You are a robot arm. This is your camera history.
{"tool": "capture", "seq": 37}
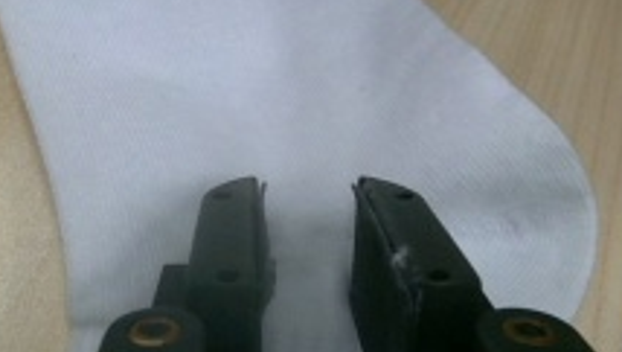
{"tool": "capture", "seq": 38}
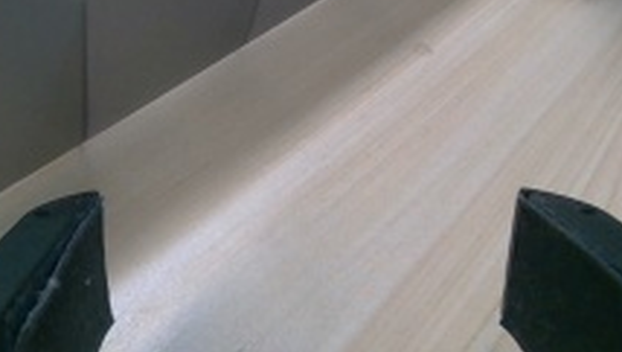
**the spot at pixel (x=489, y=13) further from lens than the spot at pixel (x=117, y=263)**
Yes.

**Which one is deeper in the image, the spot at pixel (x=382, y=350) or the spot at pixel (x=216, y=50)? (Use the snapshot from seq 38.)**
The spot at pixel (x=216, y=50).

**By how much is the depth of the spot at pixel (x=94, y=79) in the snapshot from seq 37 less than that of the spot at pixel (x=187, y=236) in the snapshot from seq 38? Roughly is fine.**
31 mm.

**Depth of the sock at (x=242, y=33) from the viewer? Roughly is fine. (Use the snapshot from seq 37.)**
135 mm.

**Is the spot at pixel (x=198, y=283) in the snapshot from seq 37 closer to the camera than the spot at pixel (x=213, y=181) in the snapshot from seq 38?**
Yes.

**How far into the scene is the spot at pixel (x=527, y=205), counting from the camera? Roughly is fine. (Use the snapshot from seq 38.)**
100 mm.

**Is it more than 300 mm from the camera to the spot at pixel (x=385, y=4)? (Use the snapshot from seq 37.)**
No.

